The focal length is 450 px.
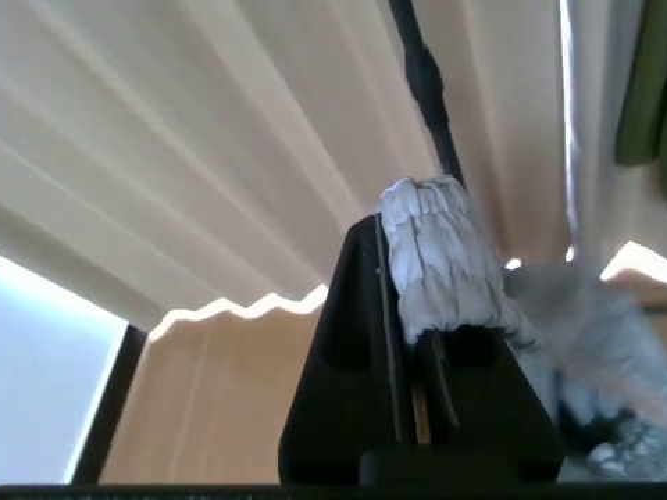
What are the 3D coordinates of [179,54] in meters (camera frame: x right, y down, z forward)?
(-0.229, -0.291, 0.688)

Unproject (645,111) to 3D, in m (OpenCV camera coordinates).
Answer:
(0.425, -0.189, 0.592)

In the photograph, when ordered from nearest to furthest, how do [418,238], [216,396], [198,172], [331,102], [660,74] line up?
[418,238], [660,74], [331,102], [198,172], [216,396]

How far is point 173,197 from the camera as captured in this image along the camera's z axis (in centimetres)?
97.5

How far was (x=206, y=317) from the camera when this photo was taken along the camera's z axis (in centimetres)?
156.6

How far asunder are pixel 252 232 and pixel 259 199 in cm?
13.0

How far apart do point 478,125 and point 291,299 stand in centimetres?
83.8

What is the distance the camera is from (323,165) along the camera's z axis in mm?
827

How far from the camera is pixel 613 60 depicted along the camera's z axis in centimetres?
56.0

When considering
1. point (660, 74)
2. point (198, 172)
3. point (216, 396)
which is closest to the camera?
point (660, 74)

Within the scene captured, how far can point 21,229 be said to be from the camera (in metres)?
1.07

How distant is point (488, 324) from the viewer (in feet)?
0.26

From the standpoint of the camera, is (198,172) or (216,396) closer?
(198,172)

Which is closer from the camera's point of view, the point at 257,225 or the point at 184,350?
the point at 257,225

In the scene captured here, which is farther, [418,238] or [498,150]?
[498,150]

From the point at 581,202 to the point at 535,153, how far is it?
0.15 meters

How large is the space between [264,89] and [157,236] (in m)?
0.55

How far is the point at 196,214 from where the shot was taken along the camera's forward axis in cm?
102.3

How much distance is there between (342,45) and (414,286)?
648 mm

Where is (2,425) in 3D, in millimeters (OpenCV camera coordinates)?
(-964, 513, 1364)

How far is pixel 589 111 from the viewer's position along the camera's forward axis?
2.064ft

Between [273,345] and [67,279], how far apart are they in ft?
1.99

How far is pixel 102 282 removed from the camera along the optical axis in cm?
129.6
